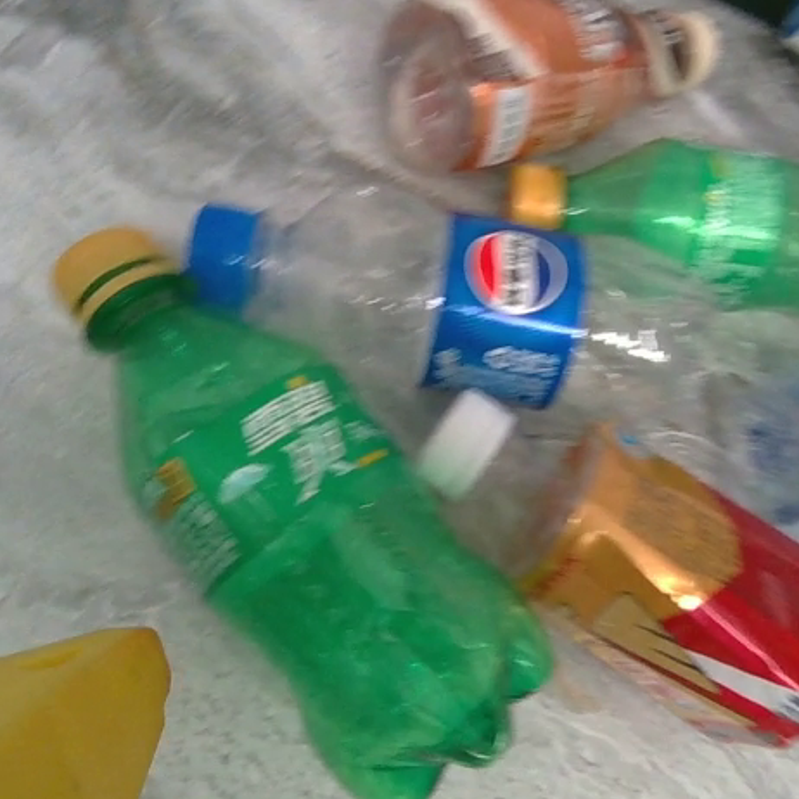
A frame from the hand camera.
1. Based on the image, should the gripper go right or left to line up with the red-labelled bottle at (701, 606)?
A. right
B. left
A.
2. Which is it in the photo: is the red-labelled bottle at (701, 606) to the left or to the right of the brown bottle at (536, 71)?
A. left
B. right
B.
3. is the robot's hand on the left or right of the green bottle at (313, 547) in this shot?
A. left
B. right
B.
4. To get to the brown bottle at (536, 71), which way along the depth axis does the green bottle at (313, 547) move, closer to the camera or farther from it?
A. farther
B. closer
A.
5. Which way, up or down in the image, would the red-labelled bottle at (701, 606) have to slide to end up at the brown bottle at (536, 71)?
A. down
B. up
B.
